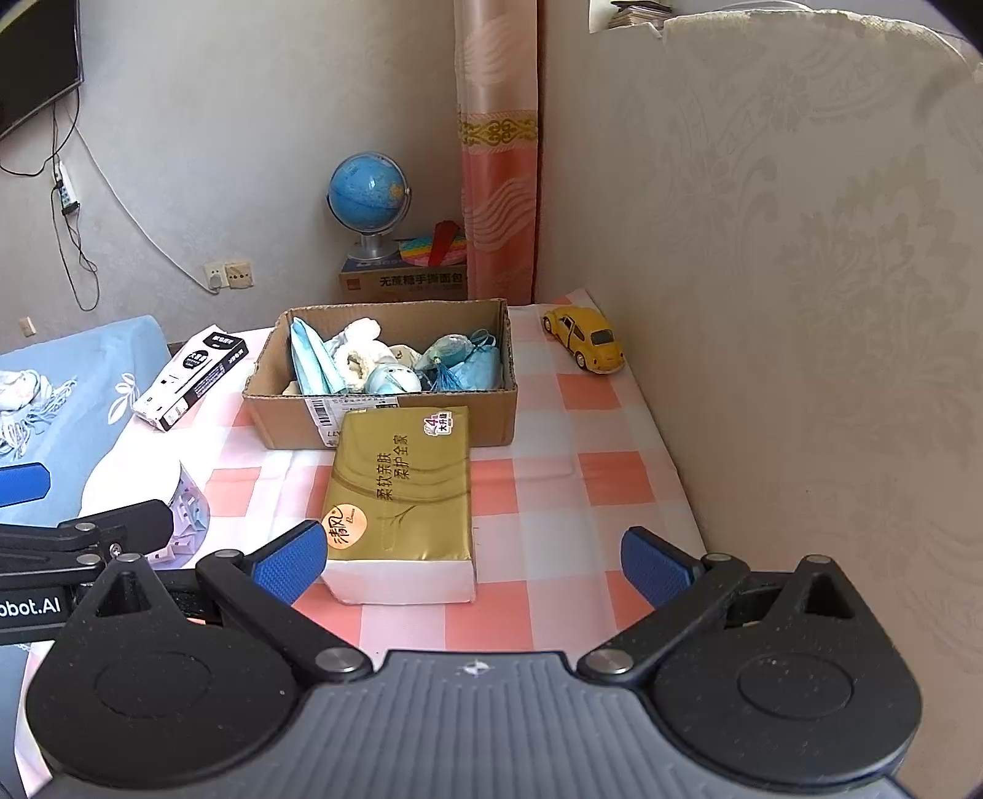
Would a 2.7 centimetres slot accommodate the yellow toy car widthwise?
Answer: No.
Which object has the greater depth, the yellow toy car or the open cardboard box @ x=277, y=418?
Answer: The yellow toy car.
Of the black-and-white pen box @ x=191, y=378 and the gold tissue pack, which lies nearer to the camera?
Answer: The gold tissue pack.
